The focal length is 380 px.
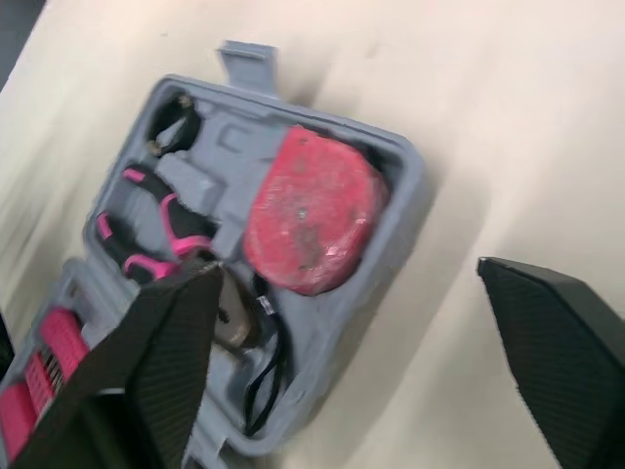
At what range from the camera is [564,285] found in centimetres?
7.2

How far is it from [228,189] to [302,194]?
54mm

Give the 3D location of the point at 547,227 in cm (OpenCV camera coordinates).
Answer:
(6.9, -0.3, 11.3)

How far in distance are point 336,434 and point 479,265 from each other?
0.076m

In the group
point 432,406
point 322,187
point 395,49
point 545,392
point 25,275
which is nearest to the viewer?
point 545,392

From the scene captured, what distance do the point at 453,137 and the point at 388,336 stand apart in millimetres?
74

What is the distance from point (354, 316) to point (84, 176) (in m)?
0.279

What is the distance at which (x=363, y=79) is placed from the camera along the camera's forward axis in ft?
0.559

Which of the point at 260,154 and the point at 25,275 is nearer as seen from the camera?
the point at 260,154

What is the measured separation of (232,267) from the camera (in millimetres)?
172

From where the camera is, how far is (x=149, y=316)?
0.066m

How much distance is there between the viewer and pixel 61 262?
291mm

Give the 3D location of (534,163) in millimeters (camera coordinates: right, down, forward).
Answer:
(69, -24, 120)

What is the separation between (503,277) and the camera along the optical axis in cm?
8.8

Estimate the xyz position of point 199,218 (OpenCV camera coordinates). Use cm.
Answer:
(-5.7, -1.0, 19.2)

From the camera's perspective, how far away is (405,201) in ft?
0.418

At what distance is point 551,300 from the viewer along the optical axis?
7.0 centimetres

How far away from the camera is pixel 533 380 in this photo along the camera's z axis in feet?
0.255

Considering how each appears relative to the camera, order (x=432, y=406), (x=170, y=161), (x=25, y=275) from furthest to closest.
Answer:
(x=25, y=275), (x=170, y=161), (x=432, y=406)

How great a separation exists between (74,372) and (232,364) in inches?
3.95

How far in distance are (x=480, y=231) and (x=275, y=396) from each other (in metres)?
0.092

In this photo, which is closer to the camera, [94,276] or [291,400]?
[291,400]
